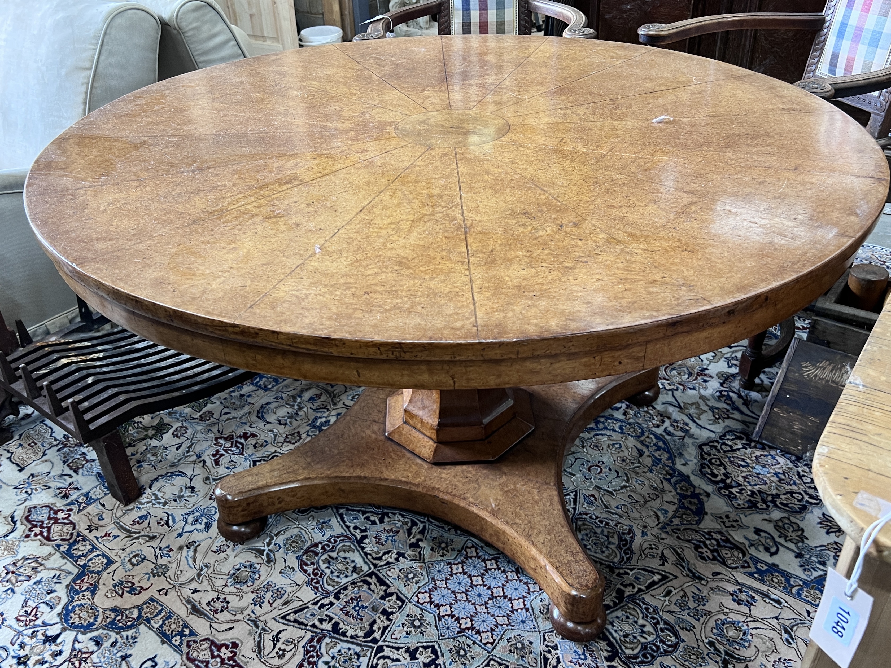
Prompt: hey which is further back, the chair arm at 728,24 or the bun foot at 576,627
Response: the chair arm

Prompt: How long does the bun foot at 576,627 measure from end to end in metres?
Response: 0.08 metres

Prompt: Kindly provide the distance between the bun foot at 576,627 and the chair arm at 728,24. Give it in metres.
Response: 1.45 metres

